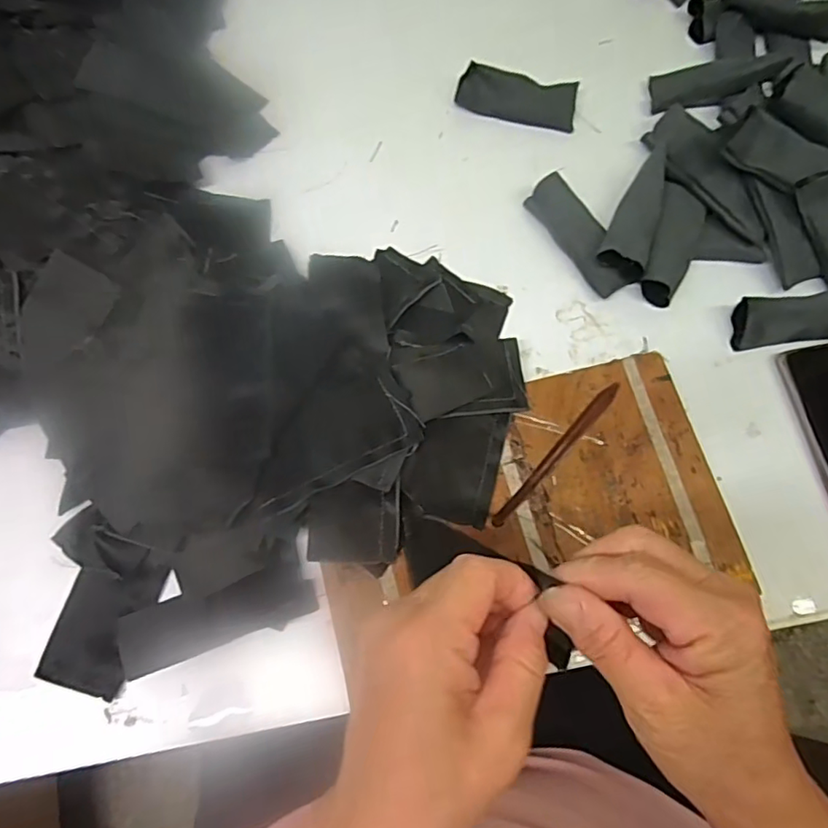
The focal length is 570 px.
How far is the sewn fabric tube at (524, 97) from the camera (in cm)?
49.5
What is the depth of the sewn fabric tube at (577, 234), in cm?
45.1
